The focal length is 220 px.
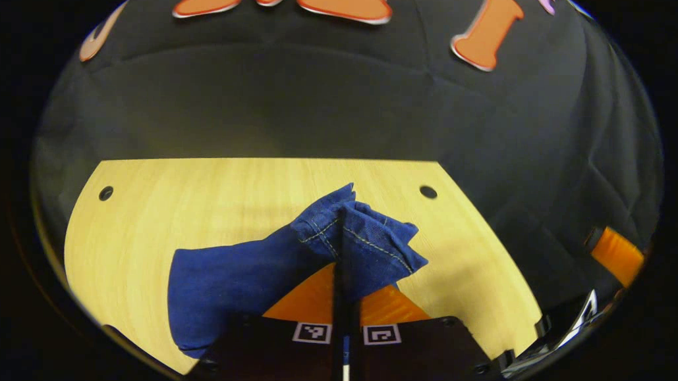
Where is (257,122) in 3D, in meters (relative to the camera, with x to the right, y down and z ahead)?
(-0.184, -0.171, 0.423)

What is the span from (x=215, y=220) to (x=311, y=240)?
0.388 metres

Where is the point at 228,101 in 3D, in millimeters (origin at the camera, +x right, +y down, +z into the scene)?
(-233, -206, 357)

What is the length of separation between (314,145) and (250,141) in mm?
165

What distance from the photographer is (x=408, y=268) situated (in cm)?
11.3

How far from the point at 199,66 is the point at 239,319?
0.443m

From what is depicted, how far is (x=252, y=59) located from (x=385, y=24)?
0.270m

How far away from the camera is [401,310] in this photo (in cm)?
8.4

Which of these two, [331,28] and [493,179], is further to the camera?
[493,179]

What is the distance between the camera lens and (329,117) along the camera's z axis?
0.449 meters

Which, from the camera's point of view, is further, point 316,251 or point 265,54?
point 265,54

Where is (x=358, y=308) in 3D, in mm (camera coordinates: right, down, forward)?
(9, 68, 91)

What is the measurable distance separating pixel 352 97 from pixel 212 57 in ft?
1.024

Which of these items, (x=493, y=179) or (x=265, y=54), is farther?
(x=493, y=179)

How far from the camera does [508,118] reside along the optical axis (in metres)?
0.443

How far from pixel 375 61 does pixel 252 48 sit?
24.9 centimetres

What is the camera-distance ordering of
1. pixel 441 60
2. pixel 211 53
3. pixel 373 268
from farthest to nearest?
pixel 441 60 > pixel 211 53 > pixel 373 268

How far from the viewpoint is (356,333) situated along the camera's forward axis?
69 millimetres

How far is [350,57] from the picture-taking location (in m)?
0.331

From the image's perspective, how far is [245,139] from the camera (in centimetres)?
46.4

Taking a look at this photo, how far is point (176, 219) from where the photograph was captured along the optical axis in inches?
15.29

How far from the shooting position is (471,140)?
0.527 meters

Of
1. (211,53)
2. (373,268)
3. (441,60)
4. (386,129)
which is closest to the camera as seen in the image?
(373,268)
